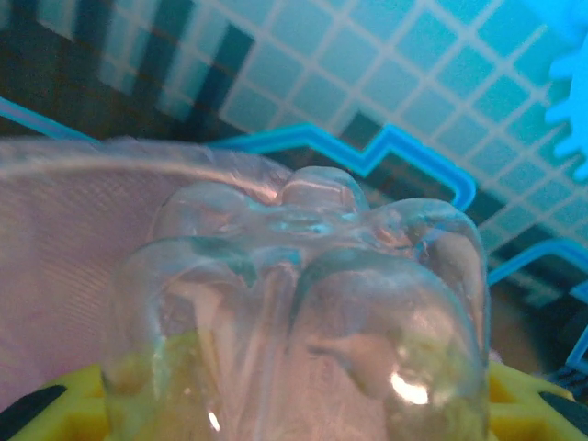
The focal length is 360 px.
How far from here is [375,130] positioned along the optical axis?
280 mm

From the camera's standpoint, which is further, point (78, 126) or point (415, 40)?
point (78, 126)

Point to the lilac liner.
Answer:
(55,266)

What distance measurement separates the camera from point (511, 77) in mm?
248

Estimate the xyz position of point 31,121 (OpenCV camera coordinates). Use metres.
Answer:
(-0.209, -0.078, 0.282)

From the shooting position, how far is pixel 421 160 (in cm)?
29.7

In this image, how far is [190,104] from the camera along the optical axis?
0.269m

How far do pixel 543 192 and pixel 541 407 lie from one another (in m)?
0.314

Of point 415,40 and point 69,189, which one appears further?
point 415,40

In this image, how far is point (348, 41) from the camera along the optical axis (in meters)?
0.236

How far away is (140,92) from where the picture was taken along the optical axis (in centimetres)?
26.3

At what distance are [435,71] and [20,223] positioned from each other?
0.824 ft

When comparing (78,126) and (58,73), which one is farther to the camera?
(78,126)

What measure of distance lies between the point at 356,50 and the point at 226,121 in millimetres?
109

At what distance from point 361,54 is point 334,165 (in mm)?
92

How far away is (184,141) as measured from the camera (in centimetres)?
29.2

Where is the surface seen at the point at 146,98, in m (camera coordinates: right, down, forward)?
(-0.110, -0.091, 0.266)

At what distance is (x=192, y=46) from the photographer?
24.0cm
